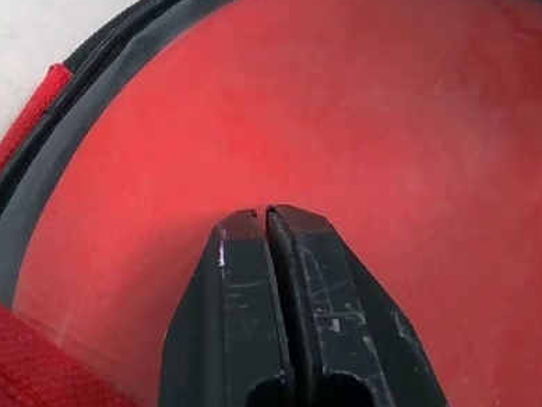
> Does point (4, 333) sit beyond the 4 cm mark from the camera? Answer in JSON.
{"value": true}
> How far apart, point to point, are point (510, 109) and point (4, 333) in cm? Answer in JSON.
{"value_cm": 11.3}
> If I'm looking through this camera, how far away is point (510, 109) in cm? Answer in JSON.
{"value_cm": 12.7}
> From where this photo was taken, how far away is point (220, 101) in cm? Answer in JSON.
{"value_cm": 11.5}
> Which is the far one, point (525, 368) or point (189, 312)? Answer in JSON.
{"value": "point (525, 368)"}
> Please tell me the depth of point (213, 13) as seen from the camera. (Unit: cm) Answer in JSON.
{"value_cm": 12.4}
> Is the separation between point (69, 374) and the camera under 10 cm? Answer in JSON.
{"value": true}
